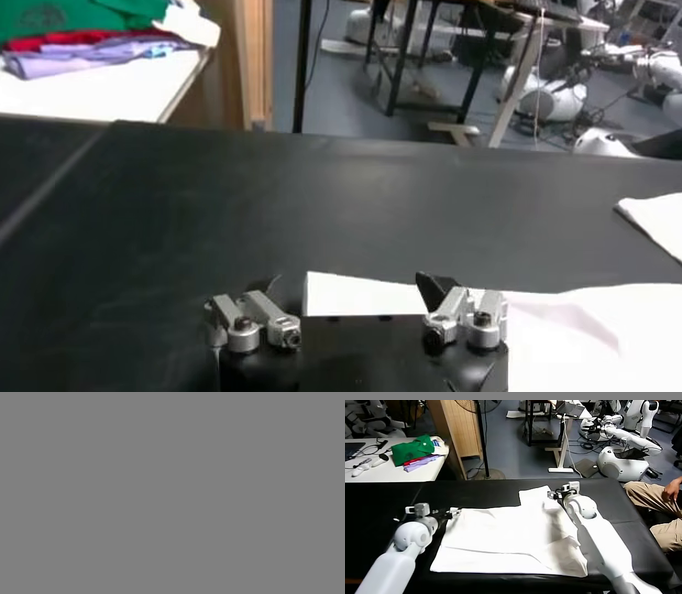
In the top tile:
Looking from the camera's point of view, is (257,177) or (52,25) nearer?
(257,177)

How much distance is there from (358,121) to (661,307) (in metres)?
2.02

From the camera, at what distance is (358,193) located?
364mm

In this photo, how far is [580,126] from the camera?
252.8 centimetres

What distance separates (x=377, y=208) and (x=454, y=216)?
77 millimetres

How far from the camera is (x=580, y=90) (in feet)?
8.11

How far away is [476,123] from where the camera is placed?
2.41 metres

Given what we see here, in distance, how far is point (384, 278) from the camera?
0.29 metres

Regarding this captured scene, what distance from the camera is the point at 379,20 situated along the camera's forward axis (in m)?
3.36

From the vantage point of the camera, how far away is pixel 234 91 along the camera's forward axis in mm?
867

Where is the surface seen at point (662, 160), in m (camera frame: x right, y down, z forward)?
(0.449, -0.048, 0.505)

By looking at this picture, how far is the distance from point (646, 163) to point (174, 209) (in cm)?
59.2

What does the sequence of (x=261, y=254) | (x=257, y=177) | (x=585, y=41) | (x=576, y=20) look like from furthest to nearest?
(x=585, y=41)
(x=576, y=20)
(x=257, y=177)
(x=261, y=254)

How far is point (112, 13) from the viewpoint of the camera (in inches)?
22.17

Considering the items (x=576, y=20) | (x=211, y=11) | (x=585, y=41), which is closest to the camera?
(x=211, y=11)

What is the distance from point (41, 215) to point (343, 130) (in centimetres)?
188.9

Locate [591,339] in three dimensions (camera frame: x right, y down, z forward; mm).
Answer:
(183, 105, 263)

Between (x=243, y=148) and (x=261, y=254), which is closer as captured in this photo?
(x=261, y=254)

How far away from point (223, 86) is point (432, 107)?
5.917 ft

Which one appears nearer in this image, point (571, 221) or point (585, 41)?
point (571, 221)

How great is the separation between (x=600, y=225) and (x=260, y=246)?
0.34 meters

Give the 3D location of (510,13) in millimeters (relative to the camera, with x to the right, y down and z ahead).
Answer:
(644, -694, 1376)

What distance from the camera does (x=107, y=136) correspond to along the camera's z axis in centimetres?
38.6
